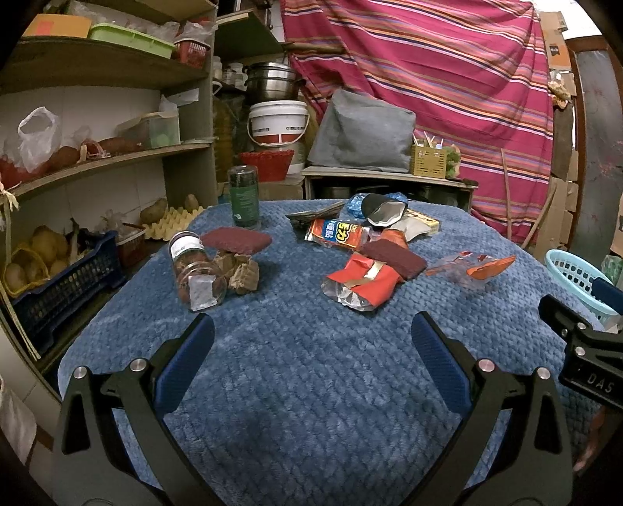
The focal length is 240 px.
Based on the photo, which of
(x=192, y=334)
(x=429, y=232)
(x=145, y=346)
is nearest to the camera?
(x=192, y=334)

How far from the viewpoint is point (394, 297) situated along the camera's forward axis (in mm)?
264

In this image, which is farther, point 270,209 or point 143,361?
point 270,209

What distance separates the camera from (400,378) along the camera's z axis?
0.531 feet

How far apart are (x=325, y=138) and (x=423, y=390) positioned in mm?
1114

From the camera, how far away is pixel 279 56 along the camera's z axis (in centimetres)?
106.6

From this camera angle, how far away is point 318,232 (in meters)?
0.394

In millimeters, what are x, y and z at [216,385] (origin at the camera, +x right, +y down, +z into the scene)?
(-75, 108, 157)

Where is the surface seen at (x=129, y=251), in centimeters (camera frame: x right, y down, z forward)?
(-48.0, 0.9, 50.1)

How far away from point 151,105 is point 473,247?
1130 millimetres

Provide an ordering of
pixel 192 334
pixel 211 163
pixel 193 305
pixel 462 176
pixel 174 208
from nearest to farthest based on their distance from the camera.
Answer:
pixel 192 334, pixel 193 305, pixel 211 163, pixel 174 208, pixel 462 176

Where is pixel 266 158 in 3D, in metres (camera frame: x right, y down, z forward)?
(-0.178, -0.350, 0.889)

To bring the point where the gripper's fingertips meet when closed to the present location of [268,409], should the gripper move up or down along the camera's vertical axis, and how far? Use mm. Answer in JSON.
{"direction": "down", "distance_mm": 80}

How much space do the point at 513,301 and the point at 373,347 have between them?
210mm

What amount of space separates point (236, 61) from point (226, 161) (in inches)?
28.20

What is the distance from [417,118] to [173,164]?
4.088 feet

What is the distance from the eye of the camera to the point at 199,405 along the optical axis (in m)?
0.137

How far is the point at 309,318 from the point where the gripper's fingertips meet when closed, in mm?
113

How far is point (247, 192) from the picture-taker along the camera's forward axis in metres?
0.425

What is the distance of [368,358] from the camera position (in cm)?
18.5

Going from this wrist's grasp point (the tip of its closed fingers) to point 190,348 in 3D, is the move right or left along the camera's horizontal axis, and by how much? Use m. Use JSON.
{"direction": "left", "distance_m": 0.047}

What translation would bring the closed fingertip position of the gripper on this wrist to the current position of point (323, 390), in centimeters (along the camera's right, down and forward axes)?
(0.9, 7.2, 2.7)

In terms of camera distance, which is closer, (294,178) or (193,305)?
(193,305)

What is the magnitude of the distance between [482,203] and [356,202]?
124.5 cm

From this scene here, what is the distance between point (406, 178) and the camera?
34.68 inches

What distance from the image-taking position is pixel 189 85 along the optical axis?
0.696 m

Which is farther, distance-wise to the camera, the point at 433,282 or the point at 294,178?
the point at 294,178
